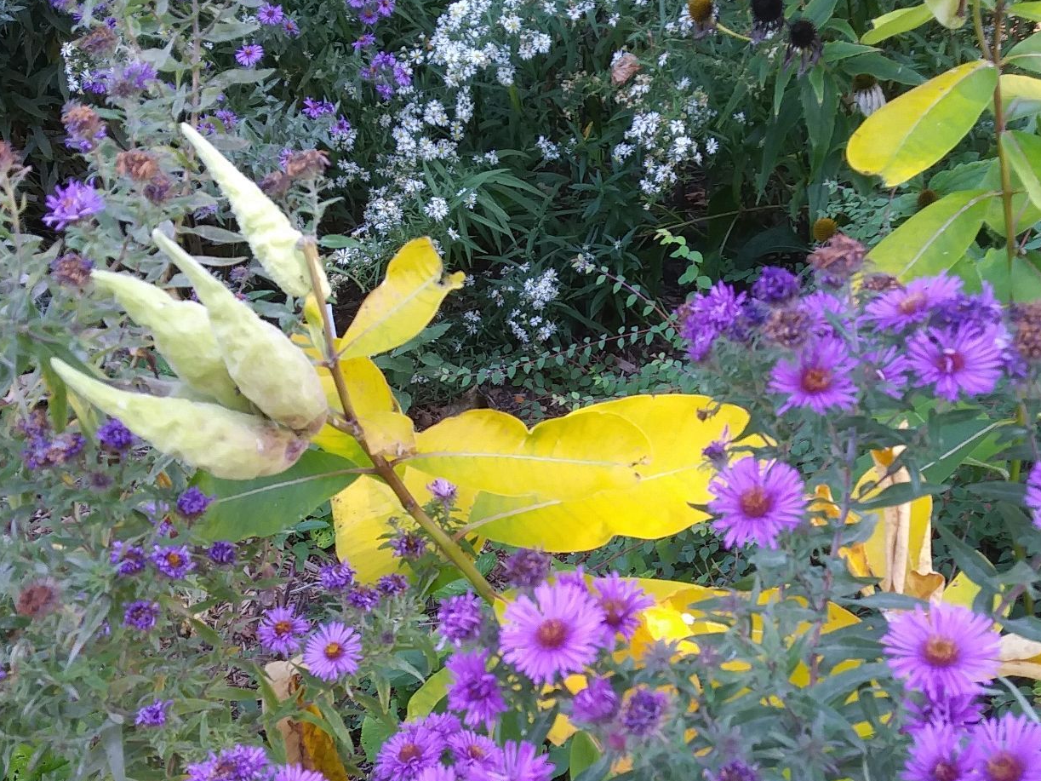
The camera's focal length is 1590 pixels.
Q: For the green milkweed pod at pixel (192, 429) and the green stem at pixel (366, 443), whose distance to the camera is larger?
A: The green stem.
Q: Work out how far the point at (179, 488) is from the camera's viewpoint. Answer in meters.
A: 0.722 m.
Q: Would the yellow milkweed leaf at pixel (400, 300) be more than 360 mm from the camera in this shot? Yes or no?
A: Yes.
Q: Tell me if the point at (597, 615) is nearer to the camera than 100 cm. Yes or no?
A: Yes.
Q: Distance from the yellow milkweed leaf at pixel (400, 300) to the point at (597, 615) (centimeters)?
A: 22.4 cm.
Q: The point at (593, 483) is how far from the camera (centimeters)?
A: 67.2 cm.
